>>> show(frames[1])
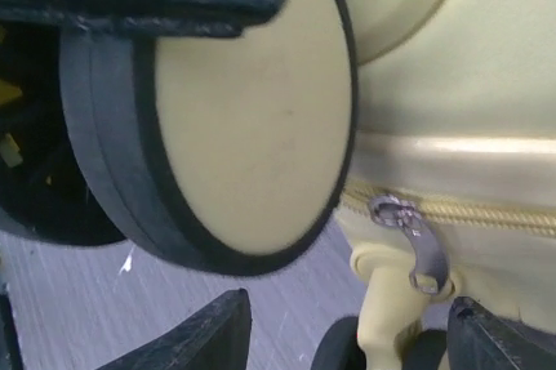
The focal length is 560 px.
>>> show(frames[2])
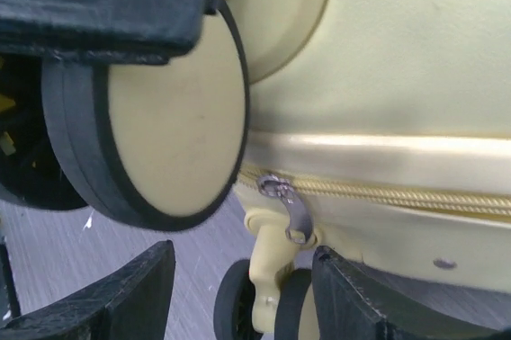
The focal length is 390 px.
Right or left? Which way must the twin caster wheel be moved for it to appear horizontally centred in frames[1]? Right
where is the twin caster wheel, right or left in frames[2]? Left
